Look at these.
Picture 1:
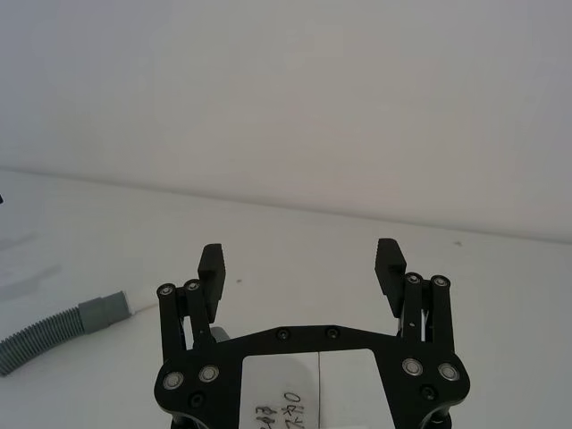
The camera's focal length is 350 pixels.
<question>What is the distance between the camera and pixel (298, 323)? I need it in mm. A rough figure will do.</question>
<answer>311mm.</answer>
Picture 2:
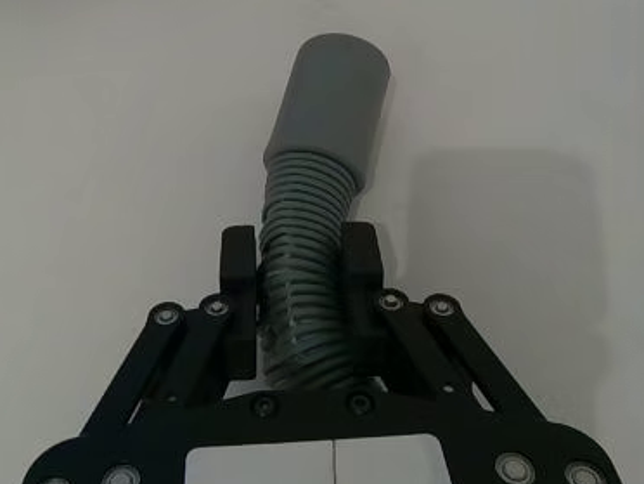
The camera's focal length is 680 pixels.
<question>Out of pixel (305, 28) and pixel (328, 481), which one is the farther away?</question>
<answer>Pixel (305, 28).</answer>
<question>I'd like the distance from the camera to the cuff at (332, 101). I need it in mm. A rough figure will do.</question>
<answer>175mm.</answer>
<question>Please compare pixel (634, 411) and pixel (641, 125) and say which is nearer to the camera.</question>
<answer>Pixel (634, 411).</answer>
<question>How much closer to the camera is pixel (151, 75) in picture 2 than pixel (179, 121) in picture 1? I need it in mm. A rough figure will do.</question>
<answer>252mm.</answer>
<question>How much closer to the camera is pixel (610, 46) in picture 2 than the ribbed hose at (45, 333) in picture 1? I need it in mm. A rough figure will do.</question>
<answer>74mm.</answer>
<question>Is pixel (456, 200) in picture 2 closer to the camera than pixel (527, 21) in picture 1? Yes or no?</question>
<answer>Yes.</answer>
